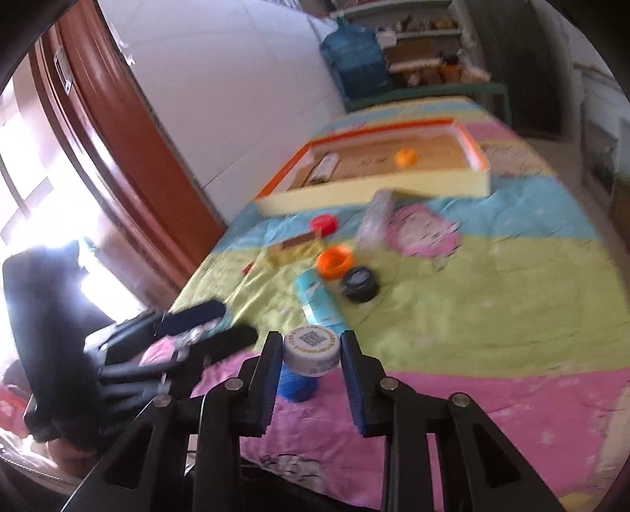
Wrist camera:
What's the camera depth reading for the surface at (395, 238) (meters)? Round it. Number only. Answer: 0.21
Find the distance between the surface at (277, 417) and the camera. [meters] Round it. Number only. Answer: 0.14
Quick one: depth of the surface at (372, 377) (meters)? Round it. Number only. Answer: 0.08
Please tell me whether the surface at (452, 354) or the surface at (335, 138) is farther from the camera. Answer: surface at (335, 138)
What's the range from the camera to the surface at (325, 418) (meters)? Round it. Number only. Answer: 0.13
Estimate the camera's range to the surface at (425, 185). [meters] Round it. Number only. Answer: 0.22
